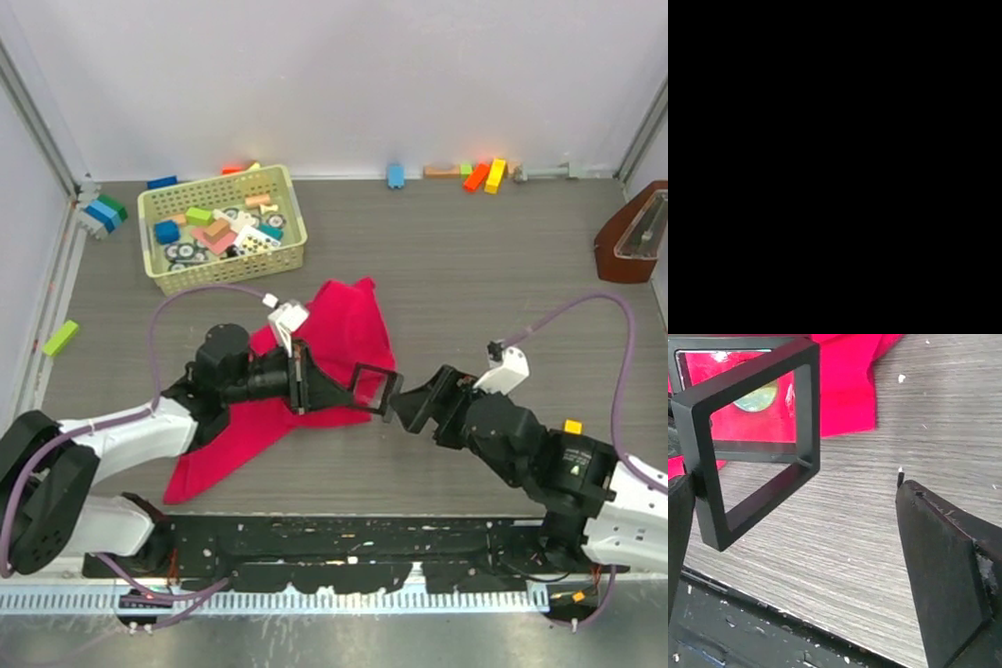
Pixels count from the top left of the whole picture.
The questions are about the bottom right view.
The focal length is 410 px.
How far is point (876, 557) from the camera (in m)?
0.285
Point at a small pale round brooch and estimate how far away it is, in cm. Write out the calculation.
Position in the image: (756, 396)
Edge pixels: (741, 409), (777, 390)
Apparent size = sqrt((777 - 741)**2 + (409 - 390)**2) = 41 px
Real size ~ 1.7 cm
Depth = focal length * real size / apparent size = 410 * 1.7 / 41 = 17.0 cm
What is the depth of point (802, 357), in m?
0.164
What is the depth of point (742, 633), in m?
0.368
